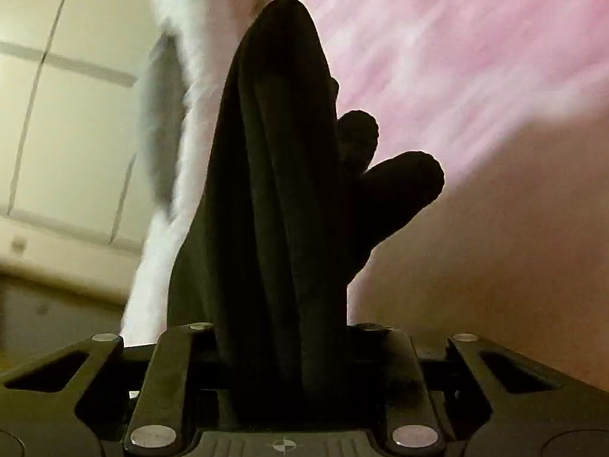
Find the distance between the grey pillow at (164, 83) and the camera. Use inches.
32.1 in.
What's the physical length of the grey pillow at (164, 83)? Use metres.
I make the grey pillow at (164, 83) about 0.341 m.
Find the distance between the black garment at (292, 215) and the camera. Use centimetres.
About 7.5 cm.
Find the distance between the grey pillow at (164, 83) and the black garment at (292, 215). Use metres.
Around 0.810 m, point to point.
